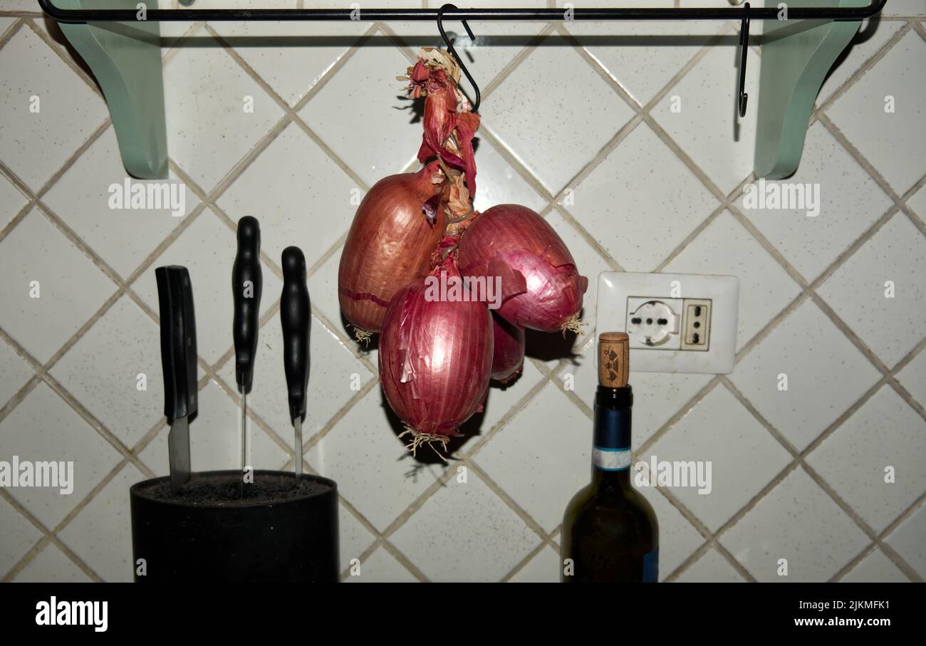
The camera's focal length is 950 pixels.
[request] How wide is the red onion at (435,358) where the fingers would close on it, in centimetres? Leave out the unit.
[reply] 7.8
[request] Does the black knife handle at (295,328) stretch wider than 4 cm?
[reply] nope
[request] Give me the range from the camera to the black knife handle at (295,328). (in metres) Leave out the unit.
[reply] 0.799
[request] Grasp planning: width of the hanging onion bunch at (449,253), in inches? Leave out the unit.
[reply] 6.7
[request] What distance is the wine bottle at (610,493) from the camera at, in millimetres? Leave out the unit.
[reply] 787
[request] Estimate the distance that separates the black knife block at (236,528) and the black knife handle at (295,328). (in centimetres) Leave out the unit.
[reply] 17.2
